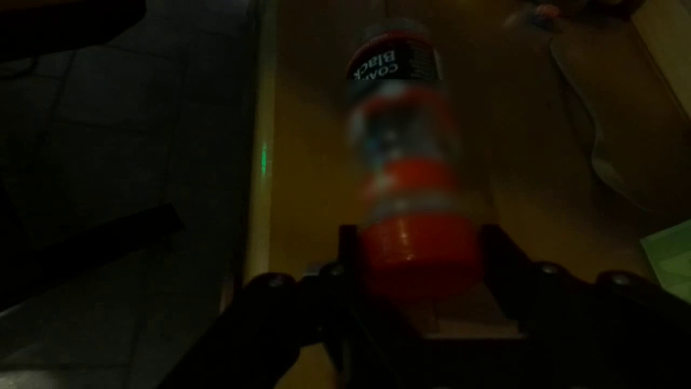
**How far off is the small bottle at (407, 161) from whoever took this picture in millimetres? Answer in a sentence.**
The small bottle at (407, 161) appears at a camera distance of 164 millimeters.

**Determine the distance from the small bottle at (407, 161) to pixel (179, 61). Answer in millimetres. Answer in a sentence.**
The segment joining the small bottle at (407, 161) and pixel (179, 61) has a length of 1250 millimeters.

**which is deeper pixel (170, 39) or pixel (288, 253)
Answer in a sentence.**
For pixel (170, 39) versus pixel (288, 253), the deeper object is pixel (170, 39).

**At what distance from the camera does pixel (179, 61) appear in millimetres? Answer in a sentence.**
Pixel (179, 61) appears at a camera distance of 1216 millimeters.

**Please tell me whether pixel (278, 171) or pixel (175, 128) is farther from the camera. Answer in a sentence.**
Of pixel (278, 171) and pixel (175, 128), the more remote from the camera is pixel (175, 128).

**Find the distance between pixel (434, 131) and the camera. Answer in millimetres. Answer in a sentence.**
Pixel (434, 131) lies at roughly 174 millimeters from the camera.

